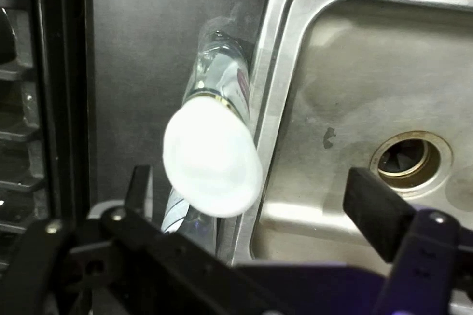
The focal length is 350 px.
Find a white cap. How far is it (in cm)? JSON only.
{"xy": [210, 157], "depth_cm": 18.4}
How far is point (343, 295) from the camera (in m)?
0.084
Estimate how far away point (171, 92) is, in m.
0.400
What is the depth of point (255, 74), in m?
0.375
